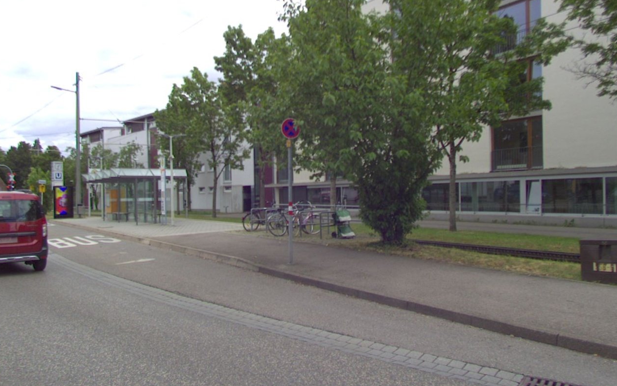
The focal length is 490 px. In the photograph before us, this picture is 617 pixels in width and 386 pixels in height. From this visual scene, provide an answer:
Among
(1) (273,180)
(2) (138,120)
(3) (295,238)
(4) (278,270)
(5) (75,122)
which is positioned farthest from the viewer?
(2) (138,120)

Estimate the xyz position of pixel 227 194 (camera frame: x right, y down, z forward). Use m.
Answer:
(-7.56, 0.17, 45.03)

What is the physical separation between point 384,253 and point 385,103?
3.60 m

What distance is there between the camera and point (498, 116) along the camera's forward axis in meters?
10.3

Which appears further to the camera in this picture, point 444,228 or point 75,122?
point 75,122

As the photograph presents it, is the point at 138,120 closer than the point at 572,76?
No

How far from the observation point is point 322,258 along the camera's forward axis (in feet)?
34.9

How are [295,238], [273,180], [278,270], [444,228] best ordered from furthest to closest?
[273,180] > [444,228] > [295,238] > [278,270]

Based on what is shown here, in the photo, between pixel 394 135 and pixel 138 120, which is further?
pixel 138 120

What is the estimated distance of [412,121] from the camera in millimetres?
11295

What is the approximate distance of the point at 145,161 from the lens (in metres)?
56.2

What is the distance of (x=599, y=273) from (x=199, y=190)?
146 ft

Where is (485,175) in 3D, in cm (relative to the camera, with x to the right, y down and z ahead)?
(825, -80, 2380)

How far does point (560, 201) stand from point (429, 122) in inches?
650

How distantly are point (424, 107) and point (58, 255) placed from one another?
8025 millimetres

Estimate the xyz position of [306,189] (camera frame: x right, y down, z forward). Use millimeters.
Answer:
(-166, -248, 35148)

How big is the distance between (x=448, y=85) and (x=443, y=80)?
0.15 m

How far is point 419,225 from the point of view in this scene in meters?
11.9

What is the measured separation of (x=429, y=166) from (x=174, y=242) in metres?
7.66

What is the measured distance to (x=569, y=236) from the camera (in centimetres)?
1644

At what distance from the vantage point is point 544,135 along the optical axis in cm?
2295

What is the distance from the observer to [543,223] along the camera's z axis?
2172 cm

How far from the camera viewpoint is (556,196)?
25.4 metres
